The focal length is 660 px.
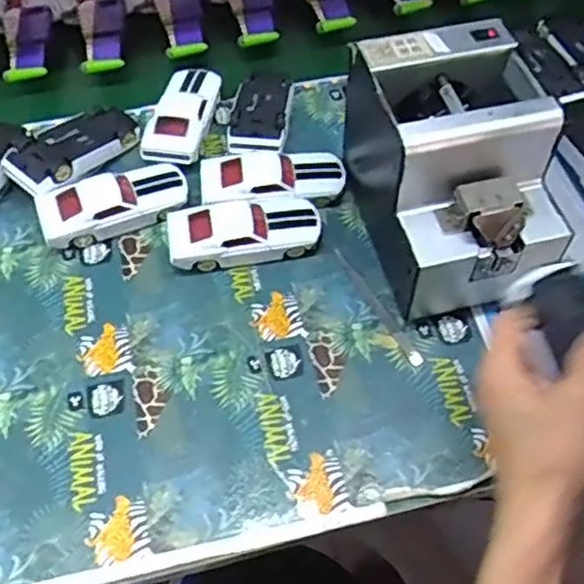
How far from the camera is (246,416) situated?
502 mm

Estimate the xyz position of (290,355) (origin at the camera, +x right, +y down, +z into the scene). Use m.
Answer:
(-0.001, 0.051, 0.526)

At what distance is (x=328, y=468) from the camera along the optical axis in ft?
1.568

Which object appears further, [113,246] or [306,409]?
[113,246]

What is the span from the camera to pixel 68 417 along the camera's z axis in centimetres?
50.3

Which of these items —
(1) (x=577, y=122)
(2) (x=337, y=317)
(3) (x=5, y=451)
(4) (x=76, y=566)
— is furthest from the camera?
(1) (x=577, y=122)

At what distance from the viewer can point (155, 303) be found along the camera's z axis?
559 mm

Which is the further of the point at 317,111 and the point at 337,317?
the point at 317,111

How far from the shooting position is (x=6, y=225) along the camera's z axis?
1.990ft

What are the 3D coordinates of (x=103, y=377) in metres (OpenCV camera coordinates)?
(-0.148, 0.067, 0.521)

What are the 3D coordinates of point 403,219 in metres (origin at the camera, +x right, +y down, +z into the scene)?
(0.084, -0.055, 0.498)

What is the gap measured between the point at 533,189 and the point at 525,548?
267mm

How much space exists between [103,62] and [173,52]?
0.074 meters

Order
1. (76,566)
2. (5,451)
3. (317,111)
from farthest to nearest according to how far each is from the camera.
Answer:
(317,111) → (5,451) → (76,566)

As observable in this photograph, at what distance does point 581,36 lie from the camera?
0.670 meters

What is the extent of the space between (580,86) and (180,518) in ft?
1.750

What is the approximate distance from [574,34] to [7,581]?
2.301 feet

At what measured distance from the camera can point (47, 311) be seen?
556 mm

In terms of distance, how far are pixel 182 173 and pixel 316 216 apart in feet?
0.434

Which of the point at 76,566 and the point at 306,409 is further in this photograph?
the point at 306,409

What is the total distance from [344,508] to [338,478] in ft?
0.070

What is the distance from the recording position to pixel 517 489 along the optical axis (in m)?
0.368

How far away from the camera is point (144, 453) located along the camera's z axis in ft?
1.597
